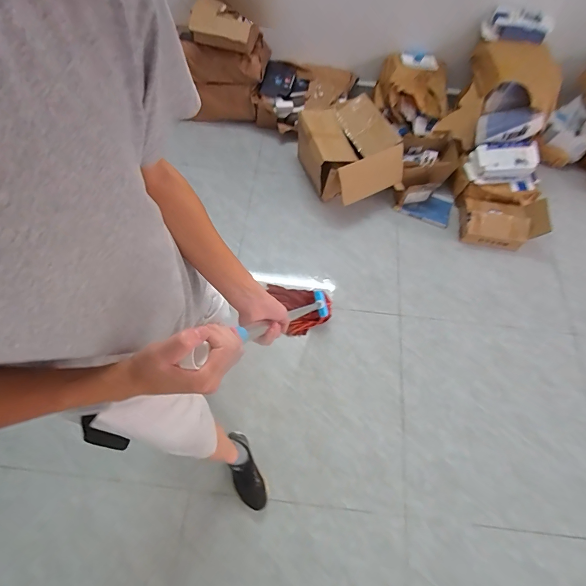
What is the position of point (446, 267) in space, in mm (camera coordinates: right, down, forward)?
(731, -119, 1651)

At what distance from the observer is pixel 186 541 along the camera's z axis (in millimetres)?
1192

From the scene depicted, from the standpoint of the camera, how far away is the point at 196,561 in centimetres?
117.0

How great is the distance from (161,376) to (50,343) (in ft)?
0.329

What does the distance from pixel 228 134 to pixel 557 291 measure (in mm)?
1903

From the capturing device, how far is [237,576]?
45.31 inches

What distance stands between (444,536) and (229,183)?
1.840m

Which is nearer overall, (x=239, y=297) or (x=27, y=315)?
(x=27, y=315)

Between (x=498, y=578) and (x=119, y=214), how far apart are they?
5.209 feet

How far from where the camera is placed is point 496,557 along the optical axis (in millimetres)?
1195

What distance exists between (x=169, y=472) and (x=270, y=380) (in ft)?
1.633

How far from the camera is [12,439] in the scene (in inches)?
49.93

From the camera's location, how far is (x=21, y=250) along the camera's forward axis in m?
0.235

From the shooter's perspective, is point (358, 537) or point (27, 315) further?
point (358, 537)

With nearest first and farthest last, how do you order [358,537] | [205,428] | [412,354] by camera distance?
[205,428] → [358,537] → [412,354]

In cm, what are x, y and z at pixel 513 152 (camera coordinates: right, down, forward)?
(105.8, -67.7, 167.2)

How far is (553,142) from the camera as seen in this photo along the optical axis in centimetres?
204.5

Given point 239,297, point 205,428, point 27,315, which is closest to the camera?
point 27,315

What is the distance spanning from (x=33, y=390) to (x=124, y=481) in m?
1.123

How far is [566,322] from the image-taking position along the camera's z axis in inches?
63.53

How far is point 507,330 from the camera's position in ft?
5.138

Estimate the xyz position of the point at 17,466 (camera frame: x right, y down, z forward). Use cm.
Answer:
(-98.8, 62.1, 124.7)

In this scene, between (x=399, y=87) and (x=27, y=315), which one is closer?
(x=27, y=315)
